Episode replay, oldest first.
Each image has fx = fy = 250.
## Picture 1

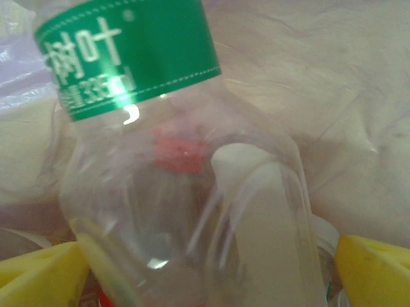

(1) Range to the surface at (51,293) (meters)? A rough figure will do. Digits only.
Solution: 0.07
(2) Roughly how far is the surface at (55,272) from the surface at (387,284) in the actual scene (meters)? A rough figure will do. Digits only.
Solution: 0.10
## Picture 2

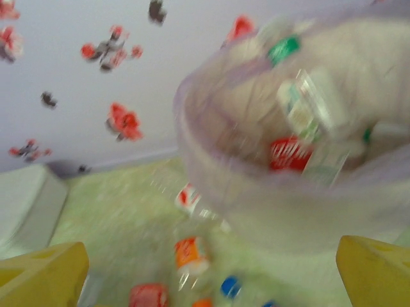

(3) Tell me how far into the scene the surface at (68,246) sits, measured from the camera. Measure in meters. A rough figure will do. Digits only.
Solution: 0.08
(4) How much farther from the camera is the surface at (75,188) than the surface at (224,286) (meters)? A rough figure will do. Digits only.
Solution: 0.29
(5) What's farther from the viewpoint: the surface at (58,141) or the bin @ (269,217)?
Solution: surface at (58,141)
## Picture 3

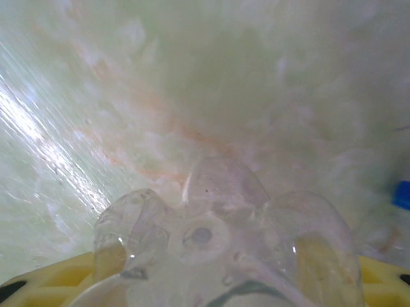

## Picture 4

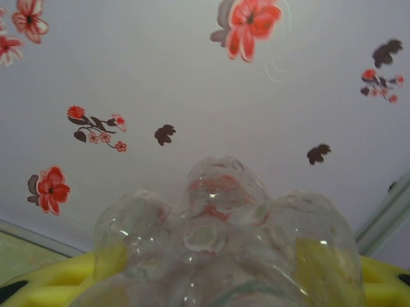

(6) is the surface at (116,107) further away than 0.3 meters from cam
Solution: Yes
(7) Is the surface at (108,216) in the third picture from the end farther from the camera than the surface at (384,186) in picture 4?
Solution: Yes
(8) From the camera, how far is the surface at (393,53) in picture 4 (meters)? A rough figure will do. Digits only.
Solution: 0.36
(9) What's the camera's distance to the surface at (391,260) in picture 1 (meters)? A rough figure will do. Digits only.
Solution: 0.07
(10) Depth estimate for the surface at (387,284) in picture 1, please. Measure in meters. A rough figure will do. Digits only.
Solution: 0.07
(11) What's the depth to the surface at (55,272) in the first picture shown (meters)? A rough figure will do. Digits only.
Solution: 0.08
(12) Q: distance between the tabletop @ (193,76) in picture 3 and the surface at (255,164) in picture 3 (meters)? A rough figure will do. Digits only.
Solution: 0.07
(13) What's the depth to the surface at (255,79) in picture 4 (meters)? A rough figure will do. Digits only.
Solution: 0.39
